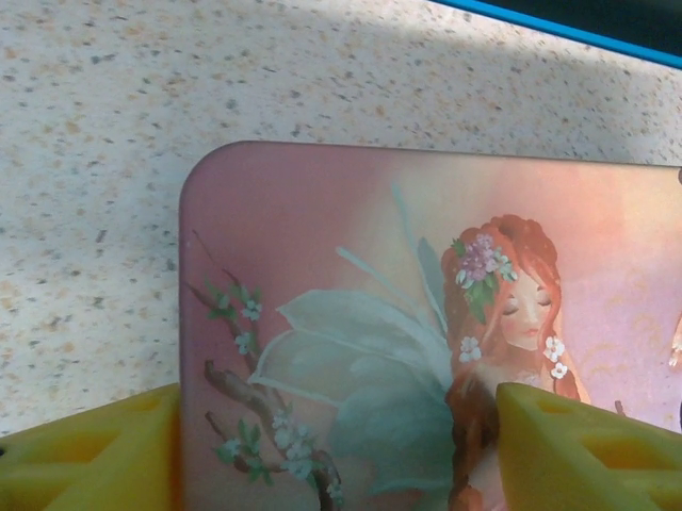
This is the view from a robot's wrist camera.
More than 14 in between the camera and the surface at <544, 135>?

no

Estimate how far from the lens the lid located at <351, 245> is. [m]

I'd say 0.084 m.

